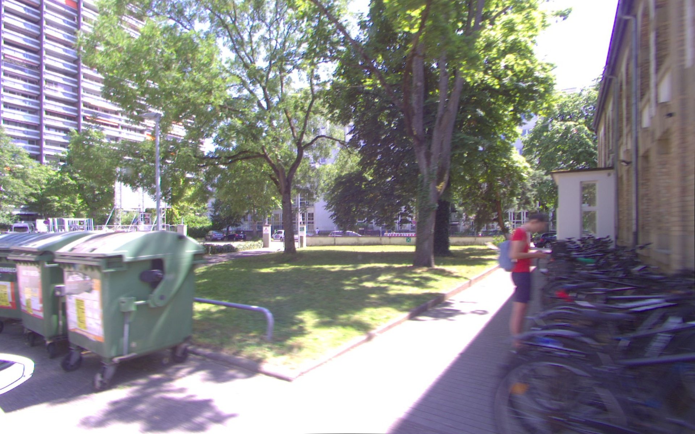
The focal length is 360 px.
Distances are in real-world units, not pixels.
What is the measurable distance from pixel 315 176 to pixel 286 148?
25.6 feet

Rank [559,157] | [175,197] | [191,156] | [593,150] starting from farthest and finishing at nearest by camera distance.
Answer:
[559,157]
[593,150]
[175,197]
[191,156]

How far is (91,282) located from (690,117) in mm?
8471

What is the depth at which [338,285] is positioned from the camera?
848cm

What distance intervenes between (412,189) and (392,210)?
5.62 m

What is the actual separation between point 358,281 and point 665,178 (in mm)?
7090

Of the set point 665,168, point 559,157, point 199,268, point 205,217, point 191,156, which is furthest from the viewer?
point 205,217

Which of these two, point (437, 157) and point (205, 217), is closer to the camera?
point (437, 157)

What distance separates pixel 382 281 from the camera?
348 inches

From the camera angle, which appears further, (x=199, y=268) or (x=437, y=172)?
(x=437, y=172)

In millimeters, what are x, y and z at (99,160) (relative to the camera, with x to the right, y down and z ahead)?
(-8683, -2117, 12428)

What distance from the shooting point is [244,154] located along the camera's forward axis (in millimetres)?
17965

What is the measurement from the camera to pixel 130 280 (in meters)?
3.43

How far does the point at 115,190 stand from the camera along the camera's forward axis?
34.6 meters

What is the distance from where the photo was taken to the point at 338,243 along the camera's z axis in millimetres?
29659

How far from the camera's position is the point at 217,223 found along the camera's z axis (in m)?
55.6

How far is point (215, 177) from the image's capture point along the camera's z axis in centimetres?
1792

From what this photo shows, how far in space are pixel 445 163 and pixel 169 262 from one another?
9.91 metres

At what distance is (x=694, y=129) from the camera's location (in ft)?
17.9

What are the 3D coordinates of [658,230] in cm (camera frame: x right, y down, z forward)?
(679, 15, 778)

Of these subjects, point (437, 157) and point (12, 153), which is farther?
point (12, 153)

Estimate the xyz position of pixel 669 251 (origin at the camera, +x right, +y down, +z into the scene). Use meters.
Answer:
(6.60, 0.55, 7.30)

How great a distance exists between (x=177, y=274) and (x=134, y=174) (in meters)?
12.7
